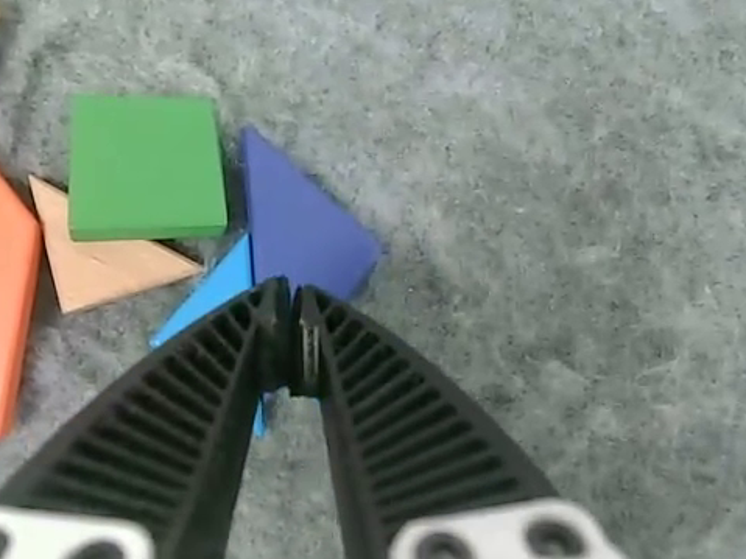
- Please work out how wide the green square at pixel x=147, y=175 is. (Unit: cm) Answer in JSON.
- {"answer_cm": 3.4}
